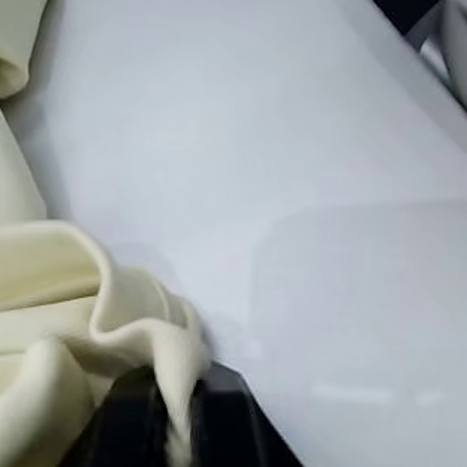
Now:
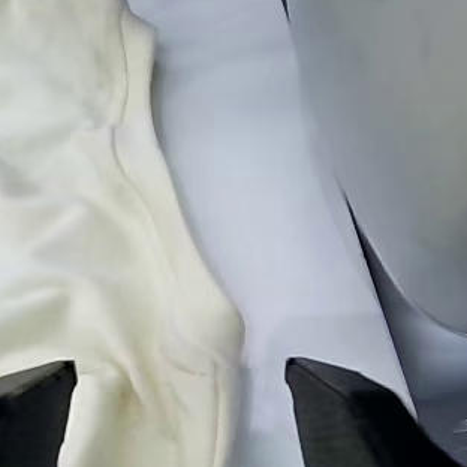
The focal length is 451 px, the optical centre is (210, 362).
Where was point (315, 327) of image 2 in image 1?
[412, 297]
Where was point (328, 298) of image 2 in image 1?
[419, 245]
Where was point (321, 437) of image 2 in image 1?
on the gripper
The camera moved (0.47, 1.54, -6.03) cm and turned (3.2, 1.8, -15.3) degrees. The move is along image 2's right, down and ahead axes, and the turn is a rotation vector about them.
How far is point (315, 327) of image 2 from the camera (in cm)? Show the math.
In image 1: (412, 297)
Lens distortion: small
Without the rotation = (412, 297) rotated by (-3.2, -1.8, 15.3) degrees = (401, 376)
Disparity in x = 401 - 315 = 86 px
Pixels from centre = 401 - 210 = 191 px
Depth = (focal length · move right - pixels from centre · move ahead) / disparity = (451 · 0.47 - 191 · (-6.03)) / 86 = (211.97 - (-1151.73)) / 86 = 1363.7 / 86 = 15.9 cm
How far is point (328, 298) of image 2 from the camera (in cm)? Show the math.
In image 1: (419, 245)
Lens distortion: small
Without the rotation = (419, 245) rotated by (-3.2, -1.8, 15.3) degrees = (420, 328)
Disparity in x = 420 - 328 = 92 px
Pixels from centre = 420 - 210 = 210 px
Depth = (focal length · move right - pixels from centre · move ahead) / disparity = (451 · 0.47 - 210 · (-6.03)) / 92 = (211.97 - (-1266.3)) / 92 = 1478.27 / 92 = 16.1 cm
